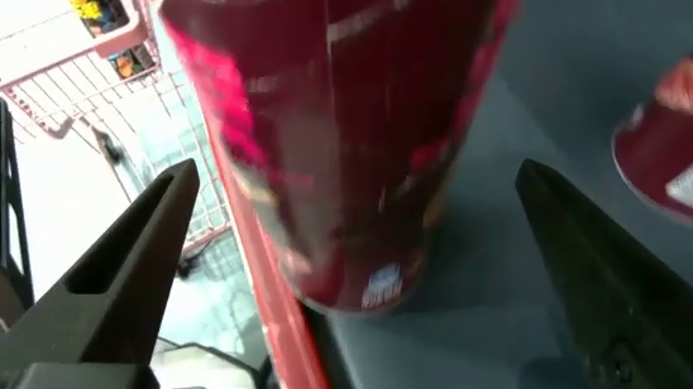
Depth of the spot at column 522, row 97 from the viewer? (in cm)
~22.1 centimetres

Depth of the spot at column 353, row 373 from the viewer? (in cm)
~15.2 centimetres

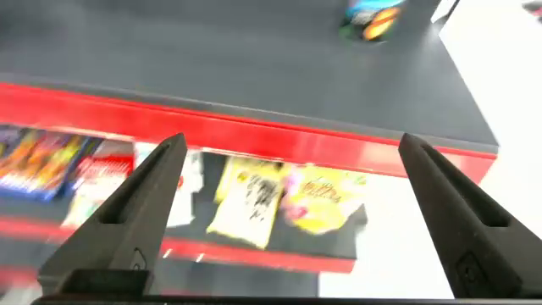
Depth of the black can seen at column 373, row 19 from the viewer? (in cm)
~33.2 centimetres

Depth of the spot at column 49, row 178 from the viewer? (in cm)
~62.0 centimetres

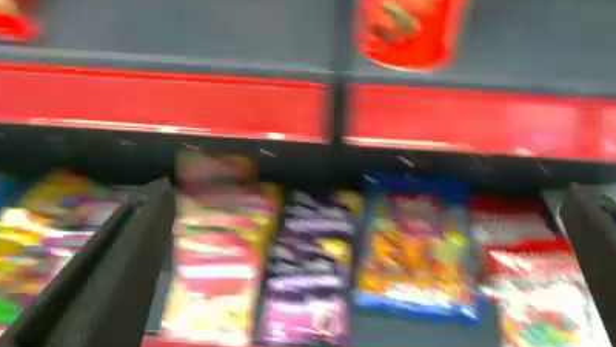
Depth of the spot at column 30, row 252 from the viewer? (in cm)
~71.6 centimetres

Depth of the spot at column 461, row 193 from the viewer? (in cm)
~75.0 centimetres

